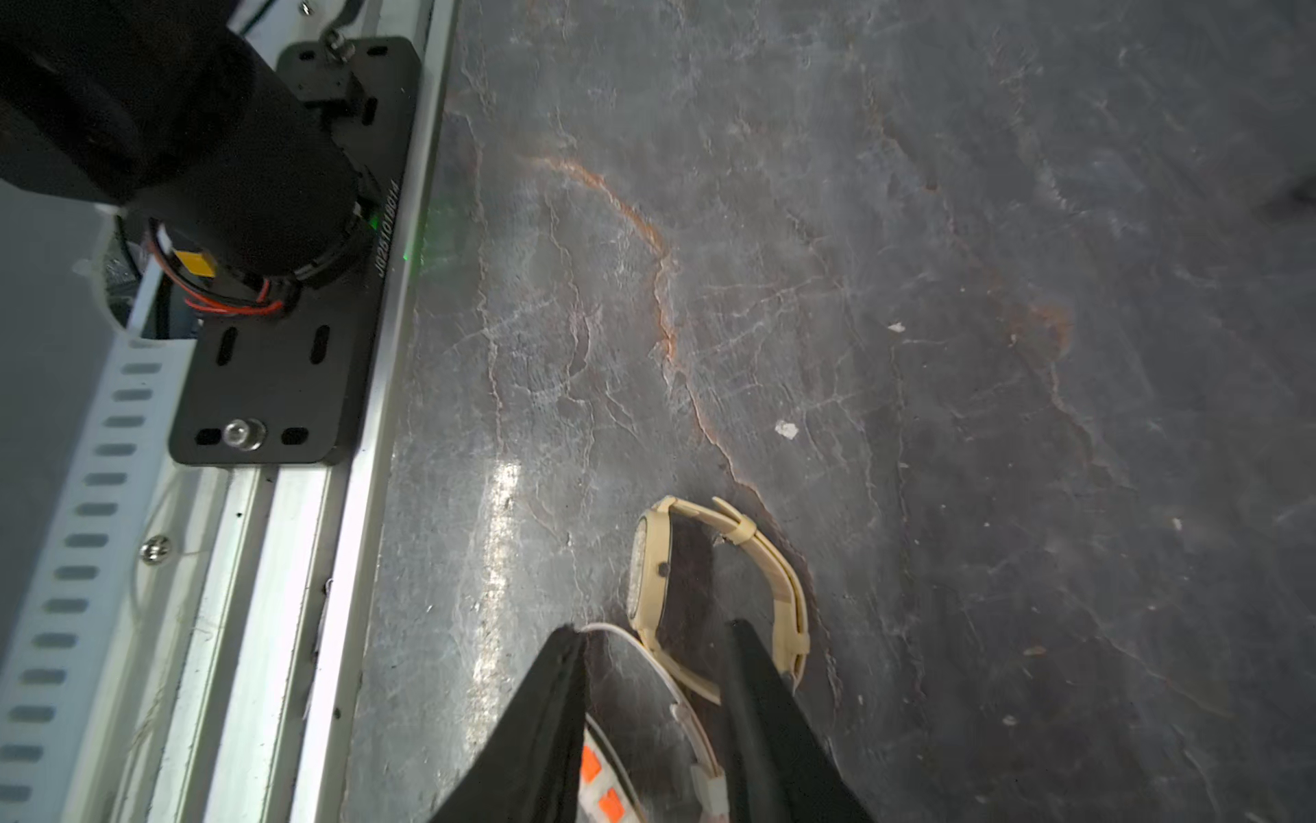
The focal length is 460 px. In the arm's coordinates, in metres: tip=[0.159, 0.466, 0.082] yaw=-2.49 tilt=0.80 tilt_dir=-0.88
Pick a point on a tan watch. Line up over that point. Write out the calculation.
Tan watch: at (651, 550)
Spot straight below the gripper: (656, 639)
Error right in the picture ≈ 0.000 m
Error up in the picture ≈ 0.023 m
Picture right, in the arm's axes = (cos(yaw), sin(yaw)) = (cos(-2.49), sin(-2.49)) = (-0.795, -0.606)
Picture up, in the arm's axes = (-sin(yaw), cos(yaw)) = (0.606, -0.795)
Move = error right × picture right + error up × picture up = 0.000 × (-0.795, -0.606) + 0.023 × (0.606, -0.795) = (0.014, -0.018) m
New position = tip + move = (0.159, 0.466) + (0.014, -0.018) = (0.173, 0.448) m
Distance to move = √(0.014² + (-0.018)²) = 0.023 m
Lined up to begin with (within 0.02 m)? 0.023 ≥ 0.02, so no
